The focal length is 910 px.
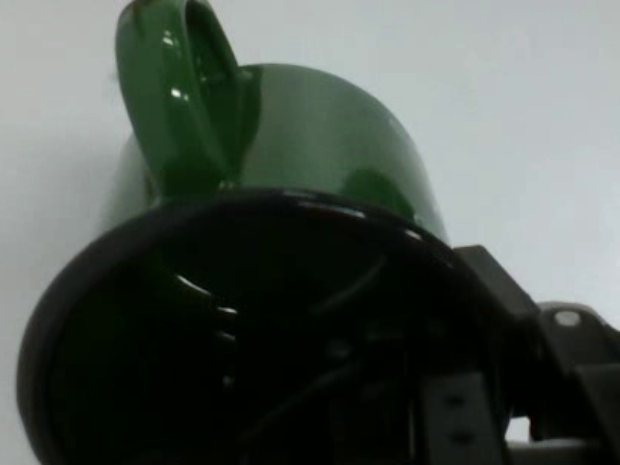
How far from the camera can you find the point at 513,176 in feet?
1.260

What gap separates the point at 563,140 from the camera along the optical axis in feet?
1.260

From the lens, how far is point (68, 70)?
396mm

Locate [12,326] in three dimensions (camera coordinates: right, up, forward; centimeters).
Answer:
(-12.5, -4.0, 39.1)

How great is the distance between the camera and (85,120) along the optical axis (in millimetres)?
394

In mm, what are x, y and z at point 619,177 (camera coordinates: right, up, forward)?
(128, 23, 382)

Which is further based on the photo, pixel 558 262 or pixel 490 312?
pixel 558 262

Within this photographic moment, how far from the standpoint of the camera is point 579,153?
0.383 metres

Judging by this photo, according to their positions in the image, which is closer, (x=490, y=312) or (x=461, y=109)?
(x=490, y=312)

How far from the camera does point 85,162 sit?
0.393 m

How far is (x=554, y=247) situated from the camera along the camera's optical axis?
38.1cm

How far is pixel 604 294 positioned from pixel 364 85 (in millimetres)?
132

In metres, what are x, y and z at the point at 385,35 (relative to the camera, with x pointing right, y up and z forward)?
(0.033, 0.085, 0.391)

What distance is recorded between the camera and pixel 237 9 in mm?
395

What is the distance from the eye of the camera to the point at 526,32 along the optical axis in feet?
1.272

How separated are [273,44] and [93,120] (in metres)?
0.084

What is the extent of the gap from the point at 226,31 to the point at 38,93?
8.6cm

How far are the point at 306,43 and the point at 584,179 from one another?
130 mm

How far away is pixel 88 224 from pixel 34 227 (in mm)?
23

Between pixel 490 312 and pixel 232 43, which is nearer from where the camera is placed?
pixel 490 312

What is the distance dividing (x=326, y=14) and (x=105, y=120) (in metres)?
0.106
